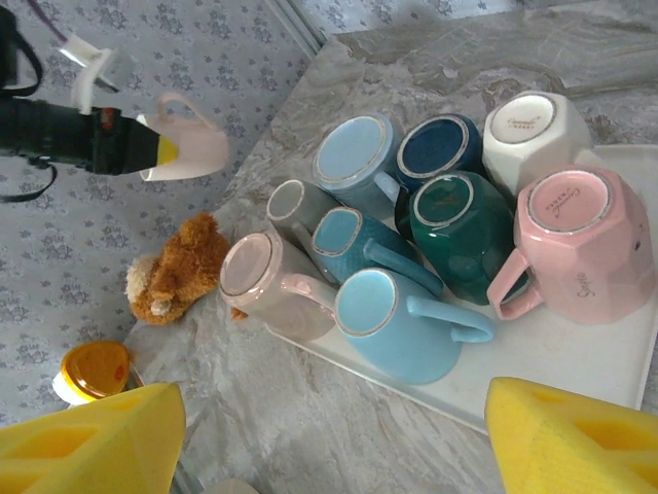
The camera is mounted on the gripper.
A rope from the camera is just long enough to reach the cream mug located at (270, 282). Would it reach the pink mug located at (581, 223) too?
Yes
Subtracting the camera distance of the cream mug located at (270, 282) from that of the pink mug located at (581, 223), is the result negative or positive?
Negative
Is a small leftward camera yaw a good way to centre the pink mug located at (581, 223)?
No
